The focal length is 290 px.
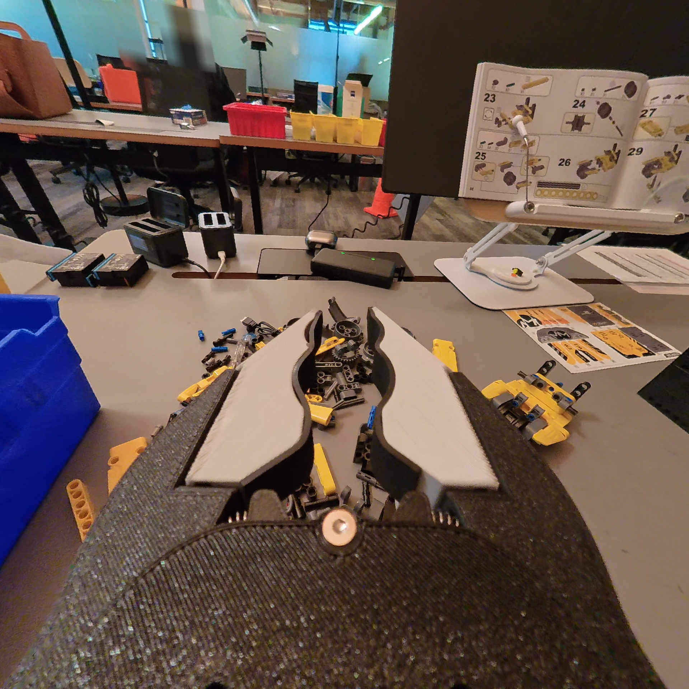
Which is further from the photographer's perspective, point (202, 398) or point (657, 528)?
point (657, 528)

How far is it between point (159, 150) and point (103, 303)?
1420 millimetres

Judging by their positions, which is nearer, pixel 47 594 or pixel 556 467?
pixel 47 594

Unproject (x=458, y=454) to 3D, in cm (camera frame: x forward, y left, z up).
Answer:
(6.9, -2.7, -2.6)

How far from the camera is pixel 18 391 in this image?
0.164 metres

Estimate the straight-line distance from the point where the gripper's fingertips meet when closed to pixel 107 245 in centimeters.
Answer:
52.2

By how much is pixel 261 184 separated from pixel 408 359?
166.09 inches

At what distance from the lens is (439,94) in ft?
0.998

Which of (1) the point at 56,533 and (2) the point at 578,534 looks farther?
(1) the point at 56,533

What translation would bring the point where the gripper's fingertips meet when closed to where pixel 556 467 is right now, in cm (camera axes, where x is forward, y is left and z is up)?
(8.7, -17.6, -11.6)

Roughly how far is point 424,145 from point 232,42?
220.80 inches

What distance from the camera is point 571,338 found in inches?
15.06

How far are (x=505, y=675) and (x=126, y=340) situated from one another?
0.375 meters

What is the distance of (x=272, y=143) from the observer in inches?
52.59

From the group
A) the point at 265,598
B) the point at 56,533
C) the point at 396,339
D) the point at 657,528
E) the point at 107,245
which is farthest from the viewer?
the point at 107,245

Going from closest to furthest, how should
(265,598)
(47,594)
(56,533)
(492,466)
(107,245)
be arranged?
(265,598) < (492,466) < (47,594) < (56,533) < (107,245)

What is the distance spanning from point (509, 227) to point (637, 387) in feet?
0.788

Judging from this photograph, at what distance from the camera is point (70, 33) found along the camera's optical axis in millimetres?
3415

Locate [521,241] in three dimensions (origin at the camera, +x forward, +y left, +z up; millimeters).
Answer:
(2806, -1716, 998)

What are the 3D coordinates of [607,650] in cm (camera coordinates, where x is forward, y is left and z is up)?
(4.1, -3.8, -4.4)

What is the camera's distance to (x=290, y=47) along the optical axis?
13.838 ft

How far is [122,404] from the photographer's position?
25.0cm

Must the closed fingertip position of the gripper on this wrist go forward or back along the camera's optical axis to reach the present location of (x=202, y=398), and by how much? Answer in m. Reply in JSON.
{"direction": "back", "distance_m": 0.068}

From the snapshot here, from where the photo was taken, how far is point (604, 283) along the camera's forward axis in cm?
52.7

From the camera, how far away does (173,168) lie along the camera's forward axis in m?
1.392

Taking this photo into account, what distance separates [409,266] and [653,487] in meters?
0.400

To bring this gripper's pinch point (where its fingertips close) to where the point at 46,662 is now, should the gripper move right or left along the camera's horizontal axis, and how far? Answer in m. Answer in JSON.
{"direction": "left", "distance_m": 0.042}
